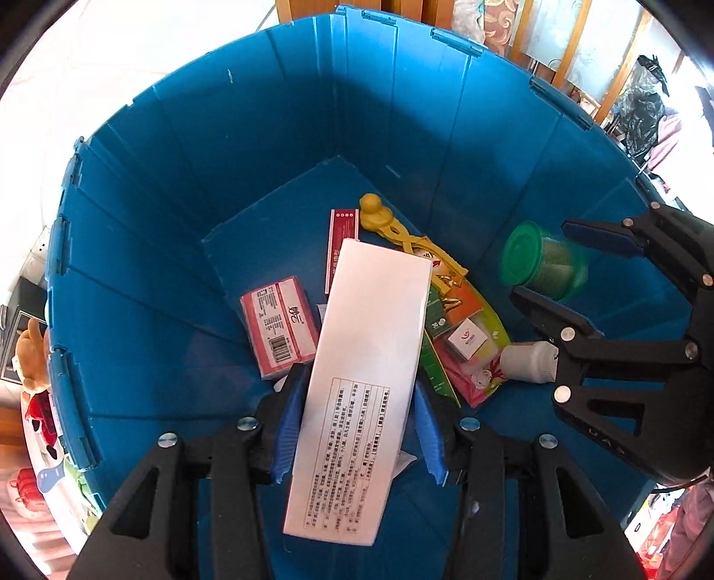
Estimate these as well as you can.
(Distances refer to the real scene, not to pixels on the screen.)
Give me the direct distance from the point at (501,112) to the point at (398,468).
Roughly 16.0 in.

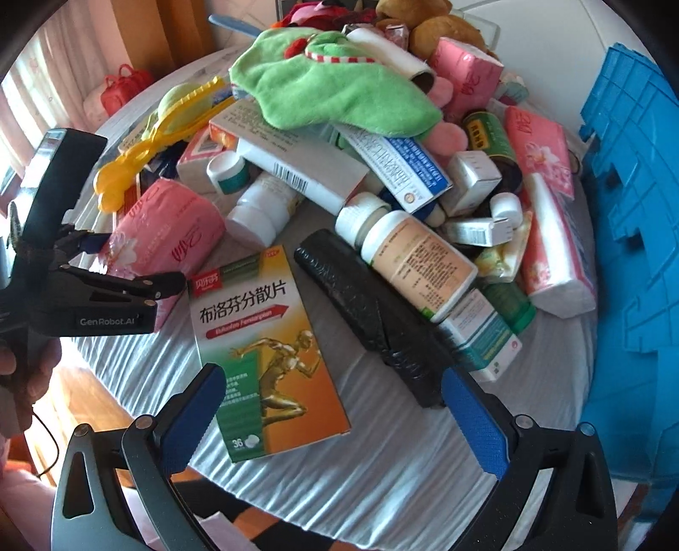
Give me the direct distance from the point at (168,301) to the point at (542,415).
Roughly 12.4 in.

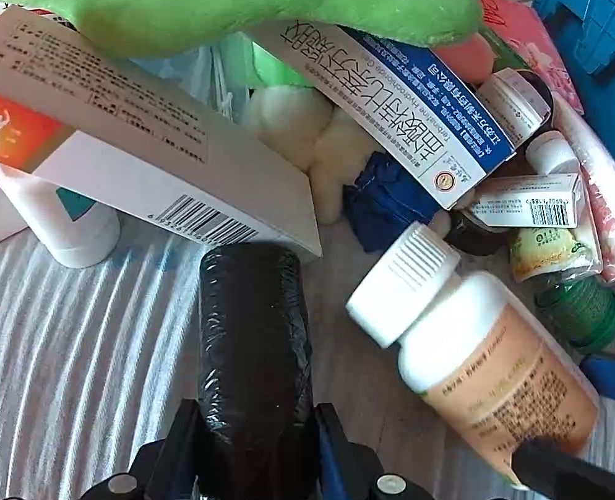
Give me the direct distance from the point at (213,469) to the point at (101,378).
Roughly 2.3 in.

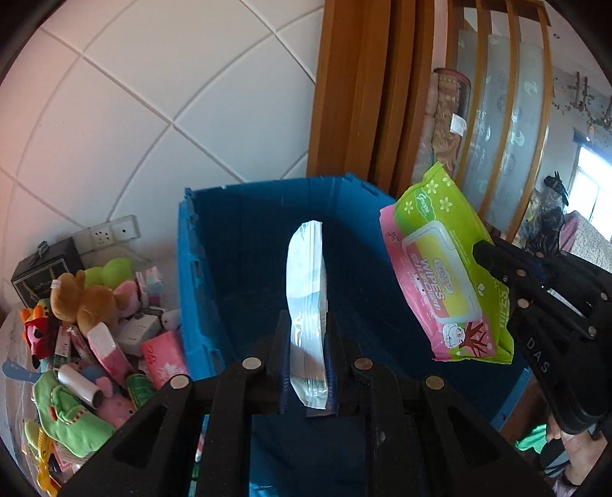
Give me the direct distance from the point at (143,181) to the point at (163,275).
Roughly 11.3 in.

